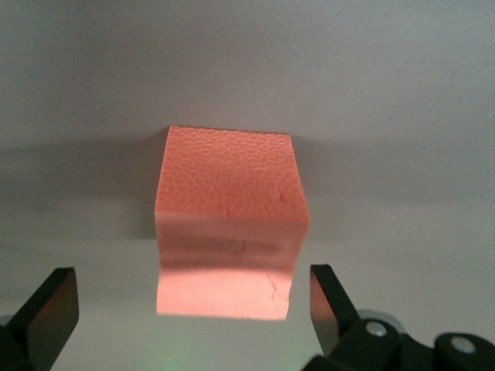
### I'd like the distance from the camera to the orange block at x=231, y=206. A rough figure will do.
15 cm

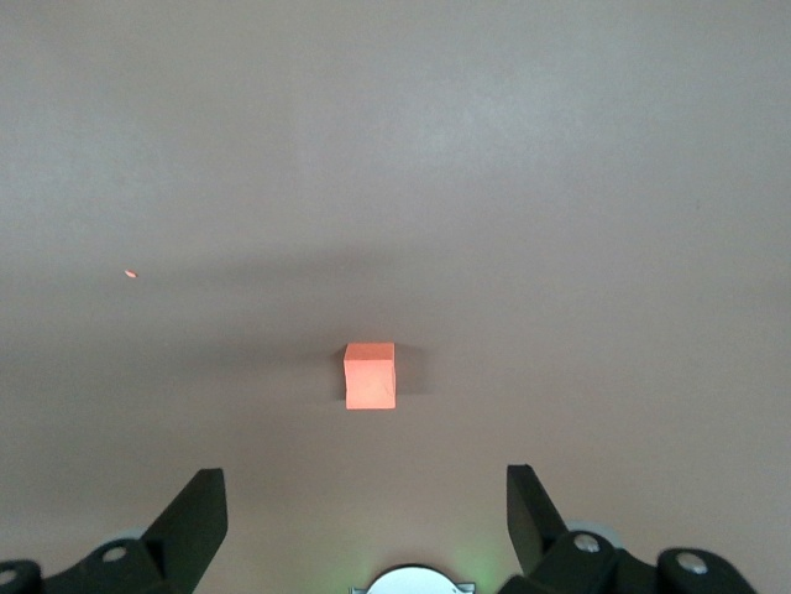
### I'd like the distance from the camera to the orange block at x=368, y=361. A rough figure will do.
57 cm

